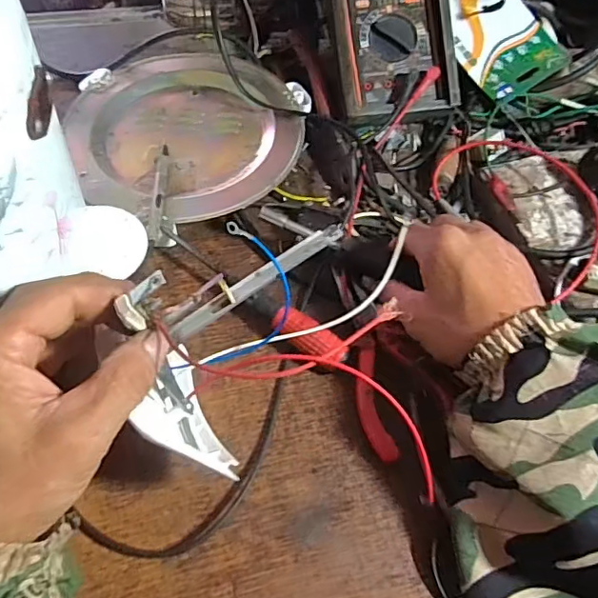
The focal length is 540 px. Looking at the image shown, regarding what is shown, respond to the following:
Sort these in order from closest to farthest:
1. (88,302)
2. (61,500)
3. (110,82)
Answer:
1. (61,500)
2. (88,302)
3. (110,82)

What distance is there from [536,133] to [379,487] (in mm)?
368

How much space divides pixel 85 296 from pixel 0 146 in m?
0.077

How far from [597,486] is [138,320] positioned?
237 millimetres

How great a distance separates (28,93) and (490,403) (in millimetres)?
281

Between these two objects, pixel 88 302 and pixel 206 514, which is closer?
pixel 88 302

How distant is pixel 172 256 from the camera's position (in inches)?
16.30

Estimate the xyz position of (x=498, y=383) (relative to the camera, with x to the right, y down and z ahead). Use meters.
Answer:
(0.107, 0.044, 0.293)

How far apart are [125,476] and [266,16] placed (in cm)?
50.0

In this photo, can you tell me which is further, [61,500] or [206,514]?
[206,514]

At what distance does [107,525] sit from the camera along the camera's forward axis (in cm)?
31.5

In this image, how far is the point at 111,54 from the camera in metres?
0.543

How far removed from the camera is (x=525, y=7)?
1.642 ft

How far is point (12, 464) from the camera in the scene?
212mm

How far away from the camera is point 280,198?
17.78 inches

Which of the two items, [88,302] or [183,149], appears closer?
[88,302]

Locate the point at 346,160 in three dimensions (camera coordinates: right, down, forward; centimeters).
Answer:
(4.0, -12.2, 45.4)

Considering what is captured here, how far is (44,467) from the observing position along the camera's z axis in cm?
21.5

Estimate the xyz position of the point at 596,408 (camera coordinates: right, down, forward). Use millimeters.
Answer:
(151, 54, 279)

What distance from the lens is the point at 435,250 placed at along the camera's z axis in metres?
0.329

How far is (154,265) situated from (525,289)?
10.27 inches

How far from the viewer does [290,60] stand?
53.5 centimetres

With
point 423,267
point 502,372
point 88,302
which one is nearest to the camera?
point 88,302
